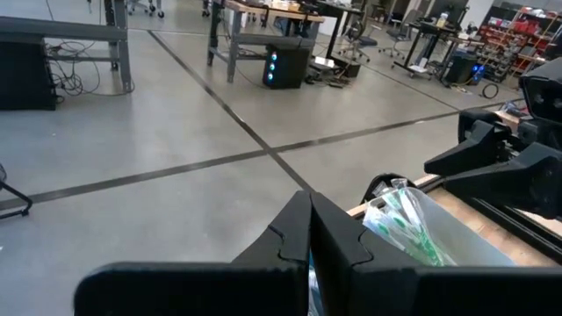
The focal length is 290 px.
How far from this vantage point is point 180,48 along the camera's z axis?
4.036 m

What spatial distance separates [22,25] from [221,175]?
5.518 ft

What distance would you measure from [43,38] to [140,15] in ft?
11.625

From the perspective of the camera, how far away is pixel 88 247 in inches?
50.55

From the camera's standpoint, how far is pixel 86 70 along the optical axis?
107.86 inches

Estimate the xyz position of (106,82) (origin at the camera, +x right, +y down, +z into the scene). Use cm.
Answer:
(-167.5, -73.6, 268.0)

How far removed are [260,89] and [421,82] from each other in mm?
3362

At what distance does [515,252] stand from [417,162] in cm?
223.9

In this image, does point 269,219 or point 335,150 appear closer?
point 269,219

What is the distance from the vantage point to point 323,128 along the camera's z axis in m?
2.858

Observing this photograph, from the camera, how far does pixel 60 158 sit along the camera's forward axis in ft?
5.633

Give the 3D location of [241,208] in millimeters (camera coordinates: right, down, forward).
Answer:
(-249, 287, 1698)

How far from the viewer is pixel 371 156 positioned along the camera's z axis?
8.386 ft

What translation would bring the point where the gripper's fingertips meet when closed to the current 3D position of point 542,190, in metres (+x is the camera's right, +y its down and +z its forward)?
(0.198, 0.005, 0.115)

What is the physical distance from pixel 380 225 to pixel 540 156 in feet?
0.713

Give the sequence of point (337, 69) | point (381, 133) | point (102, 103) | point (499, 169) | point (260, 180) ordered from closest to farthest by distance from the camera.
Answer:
1. point (499, 169)
2. point (260, 180)
3. point (102, 103)
4. point (381, 133)
5. point (337, 69)

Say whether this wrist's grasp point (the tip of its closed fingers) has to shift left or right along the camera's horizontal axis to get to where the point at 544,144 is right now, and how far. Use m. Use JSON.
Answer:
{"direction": "right", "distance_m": 0.222}

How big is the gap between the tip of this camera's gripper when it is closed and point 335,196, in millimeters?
1919

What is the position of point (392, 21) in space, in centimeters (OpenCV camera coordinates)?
(213.7, -269.3, 547.2)

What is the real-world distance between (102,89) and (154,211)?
66.16 inches

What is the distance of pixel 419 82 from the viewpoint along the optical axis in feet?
16.801

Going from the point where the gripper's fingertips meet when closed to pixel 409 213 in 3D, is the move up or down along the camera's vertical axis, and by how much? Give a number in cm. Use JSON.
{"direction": "down", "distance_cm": 6.2}

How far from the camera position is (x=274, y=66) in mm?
3337

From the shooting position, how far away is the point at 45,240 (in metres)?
1.262

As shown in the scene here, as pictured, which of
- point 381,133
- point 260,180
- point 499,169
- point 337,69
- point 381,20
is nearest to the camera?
point 499,169

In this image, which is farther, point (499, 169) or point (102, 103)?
point (102, 103)

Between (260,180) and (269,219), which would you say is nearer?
(269,219)
